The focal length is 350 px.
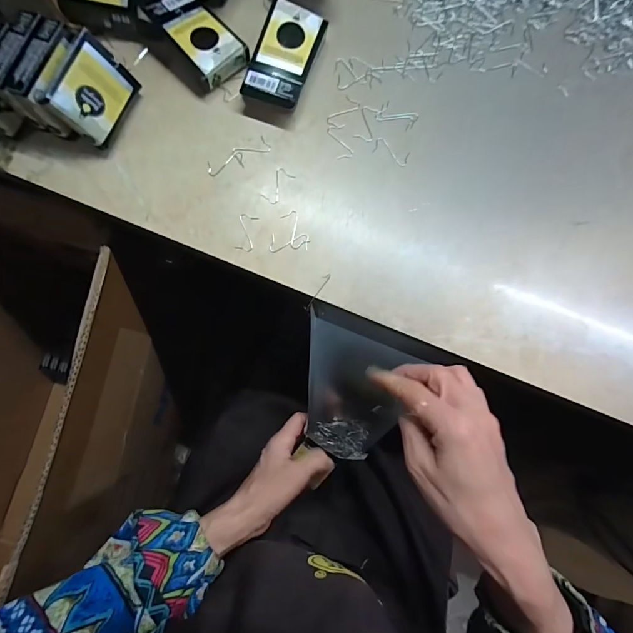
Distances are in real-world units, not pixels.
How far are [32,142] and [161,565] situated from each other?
401mm

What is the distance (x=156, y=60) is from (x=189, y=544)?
455 millimetres

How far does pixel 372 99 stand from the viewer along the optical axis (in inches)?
13.90

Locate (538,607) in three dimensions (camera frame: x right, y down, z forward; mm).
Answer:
(134, 177, 219)

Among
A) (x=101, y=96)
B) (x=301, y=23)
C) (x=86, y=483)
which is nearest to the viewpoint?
(x=101, y=96)

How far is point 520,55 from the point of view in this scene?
0.37 metres

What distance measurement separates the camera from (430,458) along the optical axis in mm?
238

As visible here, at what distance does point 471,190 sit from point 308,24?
0.714 ft

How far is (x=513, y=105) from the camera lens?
358mm

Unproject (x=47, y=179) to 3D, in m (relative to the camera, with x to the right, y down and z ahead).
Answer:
(-0.255, -0.130, 0.322)

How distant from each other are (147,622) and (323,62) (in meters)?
0.51

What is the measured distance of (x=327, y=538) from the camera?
372 millimetres

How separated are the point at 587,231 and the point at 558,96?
13.6cm

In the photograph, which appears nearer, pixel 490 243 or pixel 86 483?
pixel 490 243

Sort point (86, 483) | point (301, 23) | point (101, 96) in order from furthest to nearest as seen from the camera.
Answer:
point (86, 483) → point (301, 23) → point (101, 96)

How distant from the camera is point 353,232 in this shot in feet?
1.08

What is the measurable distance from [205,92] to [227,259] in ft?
0.56

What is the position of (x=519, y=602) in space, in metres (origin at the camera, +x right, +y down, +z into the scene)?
(0.123, 0.175, 0.219)

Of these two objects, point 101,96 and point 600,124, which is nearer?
point 101,96

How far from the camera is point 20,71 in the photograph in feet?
0.91

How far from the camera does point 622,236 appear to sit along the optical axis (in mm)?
342

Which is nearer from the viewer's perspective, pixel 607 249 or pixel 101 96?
pixel 101 96

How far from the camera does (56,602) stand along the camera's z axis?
0.25 m
